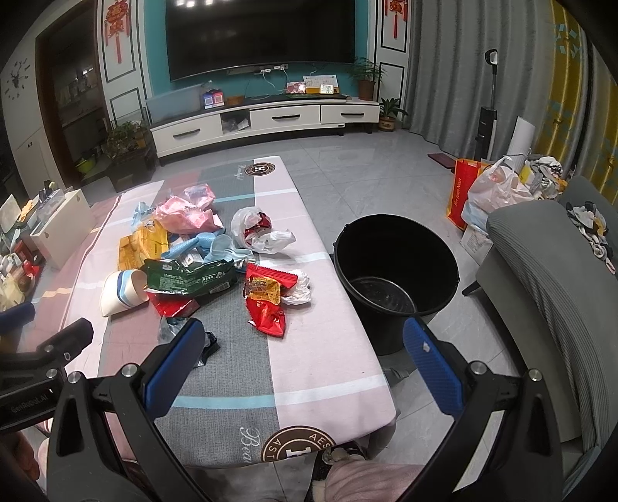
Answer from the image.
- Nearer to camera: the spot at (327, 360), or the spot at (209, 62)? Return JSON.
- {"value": "spot at (327, 360)"}
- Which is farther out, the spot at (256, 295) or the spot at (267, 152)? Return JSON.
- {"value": "spot at (267, 152)"}
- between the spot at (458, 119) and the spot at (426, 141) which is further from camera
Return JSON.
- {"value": "spot at (426, 141)"}
